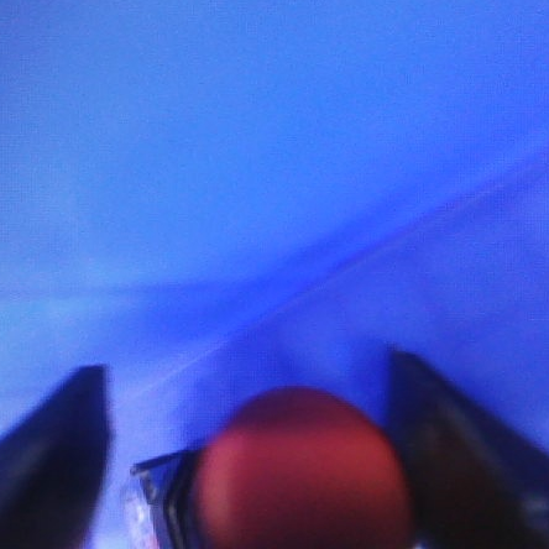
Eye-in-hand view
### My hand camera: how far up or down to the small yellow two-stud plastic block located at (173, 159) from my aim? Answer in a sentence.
The camera can't see the small yellow two-stud plastic block from here.

### Is a blurred red button in the frame?
yes

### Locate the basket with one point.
No basket in view, so I can't say.

